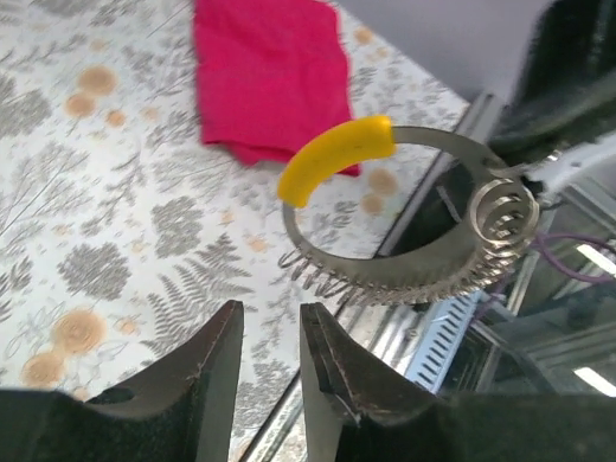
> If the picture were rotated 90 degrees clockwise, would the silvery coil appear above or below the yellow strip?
Below
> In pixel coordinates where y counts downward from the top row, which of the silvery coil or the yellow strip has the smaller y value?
The yellow strip
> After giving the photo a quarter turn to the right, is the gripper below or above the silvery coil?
Above
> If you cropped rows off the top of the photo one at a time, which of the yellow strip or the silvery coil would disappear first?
The yellow strip
